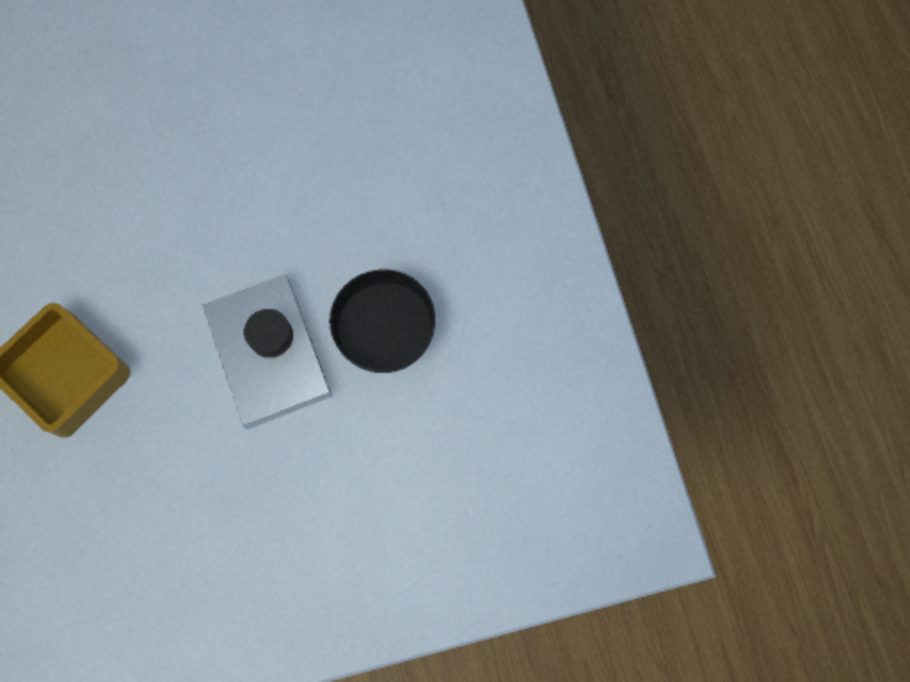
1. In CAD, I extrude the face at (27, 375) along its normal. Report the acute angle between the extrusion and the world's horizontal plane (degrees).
~90°
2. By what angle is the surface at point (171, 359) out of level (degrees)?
~0°
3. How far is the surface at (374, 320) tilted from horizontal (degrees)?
~0°
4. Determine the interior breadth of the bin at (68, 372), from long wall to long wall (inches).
~2 inches
